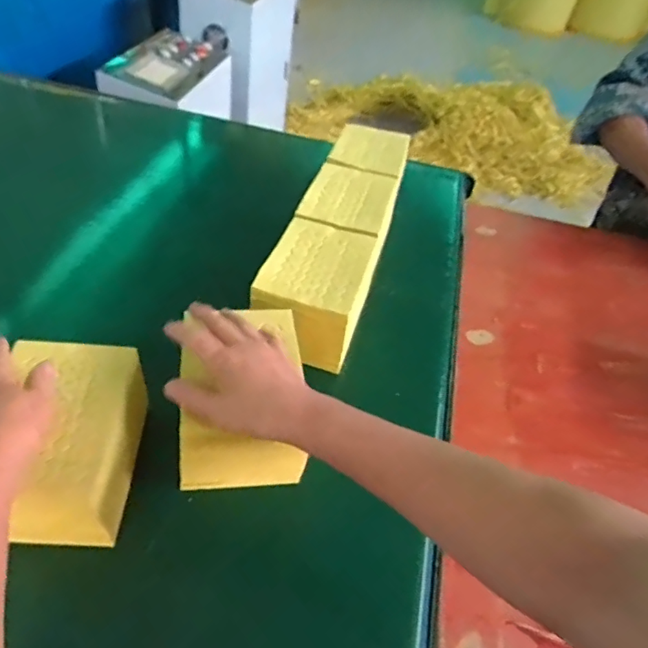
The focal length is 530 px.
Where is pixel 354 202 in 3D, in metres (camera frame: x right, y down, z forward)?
(0.042, -0.176, 0.762)

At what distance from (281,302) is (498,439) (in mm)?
302

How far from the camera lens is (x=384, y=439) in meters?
0.387

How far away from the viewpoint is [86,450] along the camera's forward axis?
16.86 inches

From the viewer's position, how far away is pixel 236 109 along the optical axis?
2.068 meters

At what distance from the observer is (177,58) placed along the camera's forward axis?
166.6 cm

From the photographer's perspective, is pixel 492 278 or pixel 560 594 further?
pixel 492 278

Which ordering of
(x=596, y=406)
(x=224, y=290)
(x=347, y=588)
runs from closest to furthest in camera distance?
(x=347, y=588) < (x=596, y=406) < (x=224, y=290)

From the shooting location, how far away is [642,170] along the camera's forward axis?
114.4cm

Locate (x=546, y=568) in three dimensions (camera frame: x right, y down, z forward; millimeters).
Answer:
(135, 149, 336)

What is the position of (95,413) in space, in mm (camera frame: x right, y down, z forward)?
(-204, 79, 451)

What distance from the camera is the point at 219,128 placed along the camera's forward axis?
1.218 meters

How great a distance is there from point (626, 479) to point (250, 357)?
18.22 inches

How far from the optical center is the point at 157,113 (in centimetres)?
129.3

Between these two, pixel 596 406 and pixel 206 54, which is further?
pixel 206 54

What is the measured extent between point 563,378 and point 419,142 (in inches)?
89.01

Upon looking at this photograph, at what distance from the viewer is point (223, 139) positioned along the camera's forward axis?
1.235 metres

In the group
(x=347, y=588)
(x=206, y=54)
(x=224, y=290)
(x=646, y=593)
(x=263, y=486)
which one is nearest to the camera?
(x=646, y=593)

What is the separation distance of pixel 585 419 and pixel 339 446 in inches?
16.71

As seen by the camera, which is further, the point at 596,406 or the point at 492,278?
the point at 492,278

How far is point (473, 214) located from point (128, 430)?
735mm

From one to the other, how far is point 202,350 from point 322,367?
24.0cm

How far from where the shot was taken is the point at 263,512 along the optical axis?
1.694 ft
